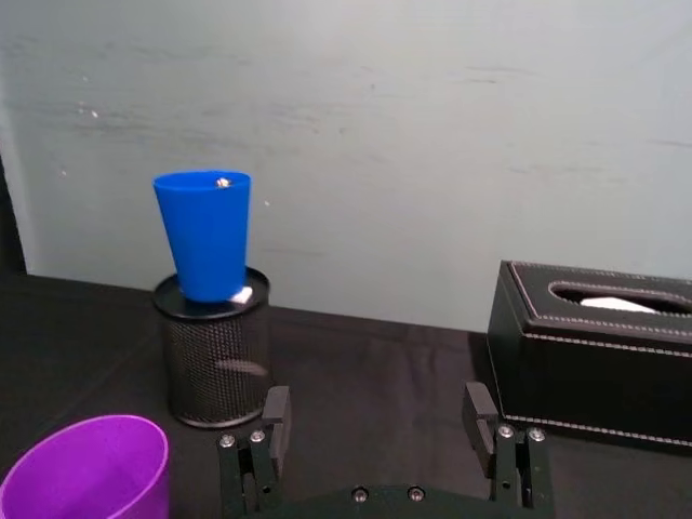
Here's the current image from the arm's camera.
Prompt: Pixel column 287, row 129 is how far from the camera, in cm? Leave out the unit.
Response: 72.3

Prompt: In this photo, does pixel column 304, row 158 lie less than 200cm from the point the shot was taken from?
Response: Yes.

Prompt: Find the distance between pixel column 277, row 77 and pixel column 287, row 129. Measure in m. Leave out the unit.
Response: 0.083

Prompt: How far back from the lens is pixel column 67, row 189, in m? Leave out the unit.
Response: 0.832

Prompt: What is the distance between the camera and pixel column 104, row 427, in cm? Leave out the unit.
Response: 21.0

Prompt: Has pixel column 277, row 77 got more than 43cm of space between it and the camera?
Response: Yes.

